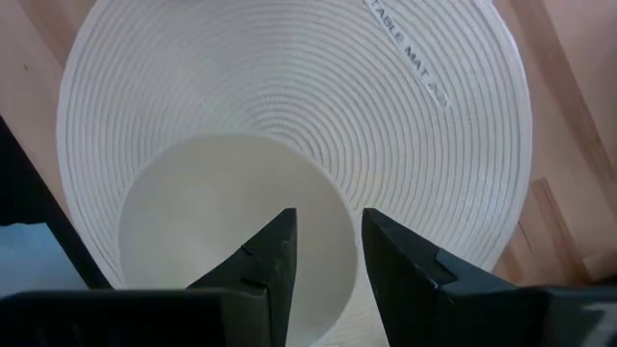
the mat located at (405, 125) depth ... 24 cm
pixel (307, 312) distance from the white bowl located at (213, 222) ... 12 cm
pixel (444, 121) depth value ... 23 cm
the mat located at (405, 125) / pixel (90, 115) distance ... 26 cm
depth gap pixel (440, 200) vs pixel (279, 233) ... 16 cm
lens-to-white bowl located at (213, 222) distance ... 27 cm
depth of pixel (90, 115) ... 26 cm
